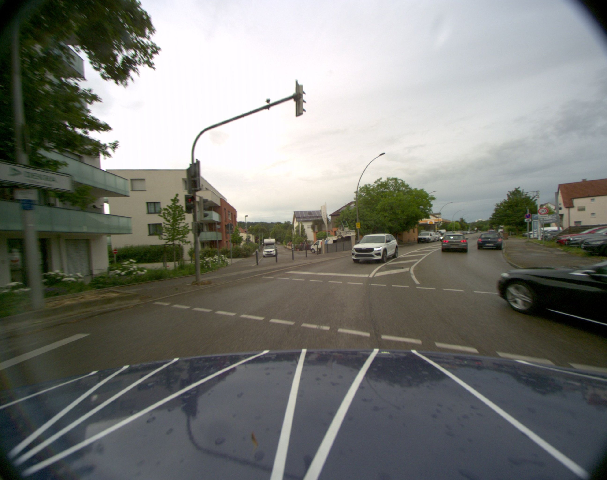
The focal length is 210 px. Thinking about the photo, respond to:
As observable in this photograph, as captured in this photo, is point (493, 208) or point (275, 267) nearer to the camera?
point (275, 267)

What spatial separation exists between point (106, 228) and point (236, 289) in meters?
12.9

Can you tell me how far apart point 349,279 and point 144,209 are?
3049 cm

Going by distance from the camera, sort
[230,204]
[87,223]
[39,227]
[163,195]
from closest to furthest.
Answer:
[39,227] < [87,223] < [163,195] < [230,204]

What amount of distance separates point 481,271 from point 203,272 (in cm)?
1332

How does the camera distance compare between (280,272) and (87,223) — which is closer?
(280,272)

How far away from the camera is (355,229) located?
28.0m

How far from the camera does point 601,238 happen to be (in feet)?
37.7

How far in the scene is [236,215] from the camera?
1909 inches

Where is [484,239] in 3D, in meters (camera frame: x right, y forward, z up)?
(15.64, 18.54, 0.24)

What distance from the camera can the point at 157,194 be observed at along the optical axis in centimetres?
2818

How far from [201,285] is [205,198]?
82.0ft

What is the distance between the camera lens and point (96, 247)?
1558 cm

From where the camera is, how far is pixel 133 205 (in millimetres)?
27763

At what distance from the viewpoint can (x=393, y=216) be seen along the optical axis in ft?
93.8

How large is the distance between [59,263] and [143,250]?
521 inches

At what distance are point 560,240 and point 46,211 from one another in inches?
1267

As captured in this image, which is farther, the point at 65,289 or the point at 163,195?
the point at 163,195

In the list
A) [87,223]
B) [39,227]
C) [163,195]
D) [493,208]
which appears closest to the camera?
[39,227]

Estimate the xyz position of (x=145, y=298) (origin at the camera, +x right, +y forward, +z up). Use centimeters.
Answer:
(-466, 623, -165)

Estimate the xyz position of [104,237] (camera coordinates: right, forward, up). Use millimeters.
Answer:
(-15292, 16287, 346)

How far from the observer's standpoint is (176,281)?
8.89 meters

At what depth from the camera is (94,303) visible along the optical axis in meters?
5.18
